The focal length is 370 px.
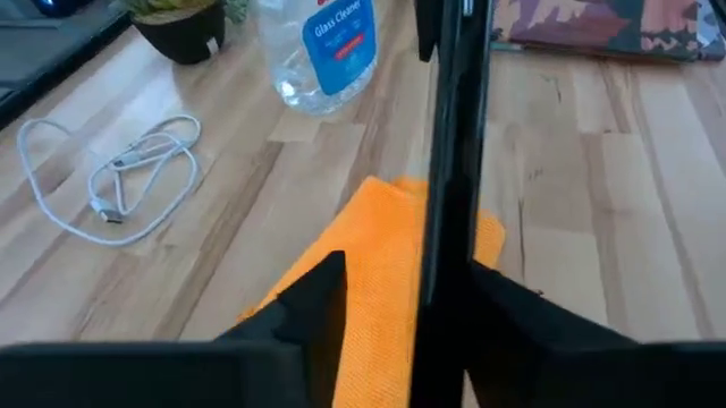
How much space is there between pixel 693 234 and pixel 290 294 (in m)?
0.273

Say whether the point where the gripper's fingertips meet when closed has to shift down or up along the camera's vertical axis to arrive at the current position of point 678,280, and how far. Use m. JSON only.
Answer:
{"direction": "down", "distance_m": 0.023}

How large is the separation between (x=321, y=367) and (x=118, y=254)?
0.900 feet

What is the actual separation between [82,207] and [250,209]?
0.510 feet

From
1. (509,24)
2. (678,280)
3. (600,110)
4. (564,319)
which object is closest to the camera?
(564,319)

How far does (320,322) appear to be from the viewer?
2.64 inches

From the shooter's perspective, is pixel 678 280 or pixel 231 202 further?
pixel 231 202

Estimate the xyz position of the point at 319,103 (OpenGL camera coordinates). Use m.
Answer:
(-0.044, 0.098, -0.343)

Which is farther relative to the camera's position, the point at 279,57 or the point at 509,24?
the point at 509,24

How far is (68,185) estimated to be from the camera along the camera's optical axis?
33.5 cm

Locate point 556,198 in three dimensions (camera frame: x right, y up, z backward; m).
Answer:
(0.136, 0.007, -0.262)

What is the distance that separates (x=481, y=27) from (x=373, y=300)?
153 millimetres

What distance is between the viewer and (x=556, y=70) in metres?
0.355

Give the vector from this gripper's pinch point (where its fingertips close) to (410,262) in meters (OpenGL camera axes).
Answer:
(0.016, -0.013, -0.111)

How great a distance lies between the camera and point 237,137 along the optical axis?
349 mm

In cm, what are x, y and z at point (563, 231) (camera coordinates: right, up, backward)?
(13.2, -1.5, -24.4)

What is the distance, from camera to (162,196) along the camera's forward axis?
312 mm

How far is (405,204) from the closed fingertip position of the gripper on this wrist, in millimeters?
138

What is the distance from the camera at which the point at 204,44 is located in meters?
0.432

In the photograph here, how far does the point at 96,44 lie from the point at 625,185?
642 millimetres

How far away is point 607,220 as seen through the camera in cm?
24.5

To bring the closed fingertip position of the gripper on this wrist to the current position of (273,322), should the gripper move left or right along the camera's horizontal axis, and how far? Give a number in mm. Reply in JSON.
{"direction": "left", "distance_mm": 26}

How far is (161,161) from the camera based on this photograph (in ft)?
1.106

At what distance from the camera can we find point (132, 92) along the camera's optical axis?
0.424 meters

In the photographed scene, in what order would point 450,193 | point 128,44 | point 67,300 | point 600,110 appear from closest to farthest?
point 450,193
point 67,300
point 600,110
point 128,44

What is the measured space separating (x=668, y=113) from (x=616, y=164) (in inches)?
3.19

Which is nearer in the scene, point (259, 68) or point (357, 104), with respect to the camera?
point (357, 104)
